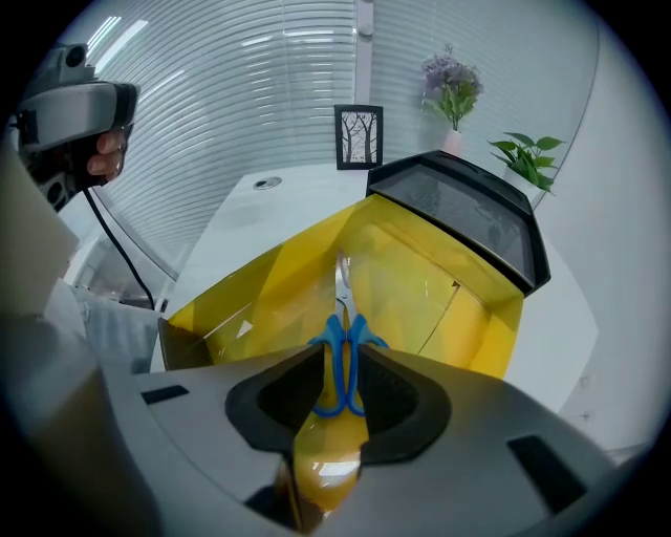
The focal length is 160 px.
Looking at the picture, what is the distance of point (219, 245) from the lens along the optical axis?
0.208 m

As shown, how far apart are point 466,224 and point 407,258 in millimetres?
74

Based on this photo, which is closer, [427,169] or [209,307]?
[209,307]

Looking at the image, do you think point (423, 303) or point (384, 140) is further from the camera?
point (384, 140)

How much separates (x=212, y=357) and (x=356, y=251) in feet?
0.620

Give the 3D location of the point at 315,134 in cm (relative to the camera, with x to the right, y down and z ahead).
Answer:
(-5.5, -34.0, 33.1)

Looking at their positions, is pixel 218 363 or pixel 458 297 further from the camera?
pixel 458 297

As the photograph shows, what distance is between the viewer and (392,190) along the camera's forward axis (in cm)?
16.7

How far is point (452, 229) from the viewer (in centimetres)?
13.0

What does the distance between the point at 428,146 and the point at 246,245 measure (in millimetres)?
553

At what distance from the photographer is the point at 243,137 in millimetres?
307

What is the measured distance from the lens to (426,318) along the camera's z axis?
13.7 centimetres

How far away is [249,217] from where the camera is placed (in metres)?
0.247

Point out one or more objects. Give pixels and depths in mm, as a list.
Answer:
- black box [461, 210]: 150 mm
- blades [342, 275]: 164 mm
- yellow drawer [419, 283]: 158 mm

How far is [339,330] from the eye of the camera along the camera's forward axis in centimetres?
12.8

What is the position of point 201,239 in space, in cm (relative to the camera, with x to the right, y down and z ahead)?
(-22.9, -4.9, 21.9)

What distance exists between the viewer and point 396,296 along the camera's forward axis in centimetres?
15.2

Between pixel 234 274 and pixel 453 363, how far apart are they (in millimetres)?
205
